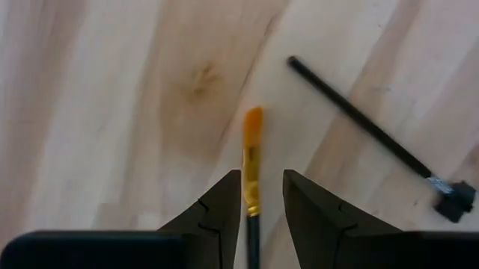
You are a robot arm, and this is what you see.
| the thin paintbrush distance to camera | 4.3 in |
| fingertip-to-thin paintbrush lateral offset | 0.2 in to the left |
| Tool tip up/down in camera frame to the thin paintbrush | up |
